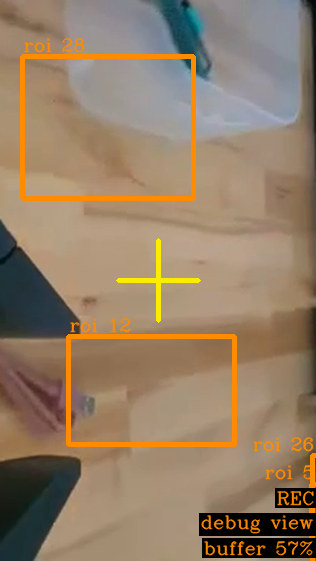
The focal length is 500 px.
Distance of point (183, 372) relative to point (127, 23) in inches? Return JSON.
{"result_in": 8.9}

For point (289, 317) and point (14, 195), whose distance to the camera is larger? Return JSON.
{"result": "point (289, 317)"}

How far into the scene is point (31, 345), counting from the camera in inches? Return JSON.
{"result_in": 10.8}

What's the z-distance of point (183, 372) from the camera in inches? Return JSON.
{"result_in": 14.6}

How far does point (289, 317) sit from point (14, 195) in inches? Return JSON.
{"result_in": 12.2}

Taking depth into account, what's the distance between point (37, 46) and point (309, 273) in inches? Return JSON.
{"result_in": 13.7}

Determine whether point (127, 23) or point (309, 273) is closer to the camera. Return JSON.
{"result": "point (127, 23)"}

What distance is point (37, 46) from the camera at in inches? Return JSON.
{"result_in": 11.8}

